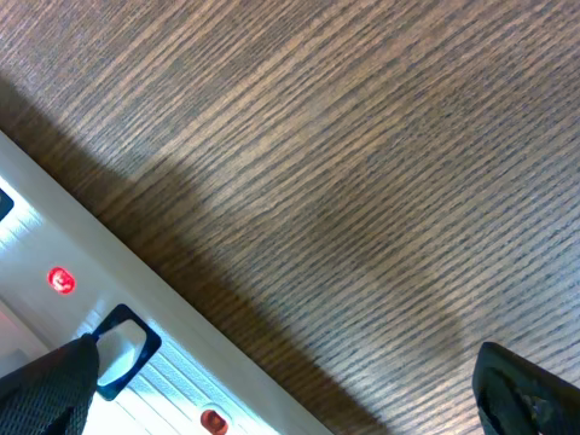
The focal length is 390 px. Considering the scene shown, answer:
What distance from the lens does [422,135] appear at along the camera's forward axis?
9.8cm

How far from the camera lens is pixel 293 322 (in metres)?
0.111

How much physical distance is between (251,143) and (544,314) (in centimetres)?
8.7

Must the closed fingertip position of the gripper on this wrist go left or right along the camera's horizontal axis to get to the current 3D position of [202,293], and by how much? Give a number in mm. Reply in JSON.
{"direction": "left", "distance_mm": 25}

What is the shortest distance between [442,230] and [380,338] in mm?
34

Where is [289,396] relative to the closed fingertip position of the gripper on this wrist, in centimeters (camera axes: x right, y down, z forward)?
(0.1, 1.7, 1.7)

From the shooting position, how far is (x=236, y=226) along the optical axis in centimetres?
11.1

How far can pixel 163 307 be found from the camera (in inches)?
4.13

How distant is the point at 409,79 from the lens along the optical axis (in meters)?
0.097

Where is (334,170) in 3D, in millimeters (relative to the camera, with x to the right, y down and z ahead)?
(12, -12, 103)

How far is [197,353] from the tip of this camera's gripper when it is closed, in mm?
23

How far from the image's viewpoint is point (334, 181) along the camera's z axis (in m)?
0.104

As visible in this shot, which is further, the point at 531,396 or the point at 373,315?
the point at 373,315

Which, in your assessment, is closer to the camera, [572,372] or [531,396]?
[531,396]

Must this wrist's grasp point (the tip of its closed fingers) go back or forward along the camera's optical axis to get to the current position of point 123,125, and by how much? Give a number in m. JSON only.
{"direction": "forward", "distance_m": 0.018}

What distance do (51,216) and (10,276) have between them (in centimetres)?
1.8

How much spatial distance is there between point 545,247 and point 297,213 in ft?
0.203

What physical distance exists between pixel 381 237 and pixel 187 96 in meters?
0.065

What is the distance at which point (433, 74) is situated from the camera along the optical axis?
0.095 m

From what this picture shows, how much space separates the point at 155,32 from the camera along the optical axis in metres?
0.107

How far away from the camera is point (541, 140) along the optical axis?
0.304 ft

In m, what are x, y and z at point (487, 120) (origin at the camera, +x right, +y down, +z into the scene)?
(0.048, -0.023, 0.094)

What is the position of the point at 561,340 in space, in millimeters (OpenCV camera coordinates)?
(68, 31, 98)

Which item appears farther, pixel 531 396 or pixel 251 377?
pixel 251 377

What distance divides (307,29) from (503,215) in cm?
6.8
